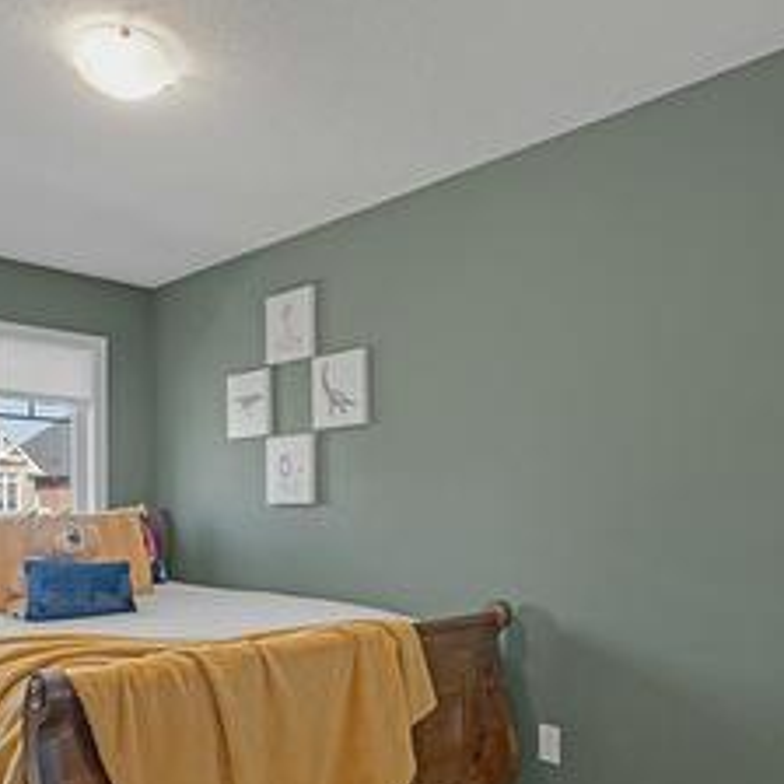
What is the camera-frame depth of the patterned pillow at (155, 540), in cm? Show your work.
Edges: (150, 505), (165, 582)
True span parallel to the image plane ≈ 38.2 cm
Apparent span = √((165 - 150)² + (582 - 505)²) = 78 px
Focal length ≈ 820 px
Distance from the camera = focal length × true span / apparent span = 820 × 38.2 / 78 = 401.6 cm
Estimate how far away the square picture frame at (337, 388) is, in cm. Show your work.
Edges: (341, 350), (341, 429)
True span parallel to the image plane ≈ 33.6 cm
Apparent span = 429 - 350 = 79 px
Distance from the camera = focal length × true span / apparent span = 820 × 33.6 / 79 = 348.8 cm
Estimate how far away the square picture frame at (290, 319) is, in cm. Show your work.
Edges: (290, 288), (291, 362)
True span parallel to the image plane ≈ 33.0 cm
Apparent span = √((291 - 290)² + (362 - 288)²) = 74 px
Distance from the camera = focal length × true span / apparent span = 820 × 33.0 / 74 = 365.7 cm
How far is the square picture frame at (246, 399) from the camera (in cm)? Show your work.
Edges: (249, 369), (249, 438)
True span parallel to the image plane ≈ 32.9 cm
Apparent span = 438 - 369 = 69 px
Distance from the camera = focal length × true span / apparent span = 820 × 32.9 / 69 = 391.0 cm
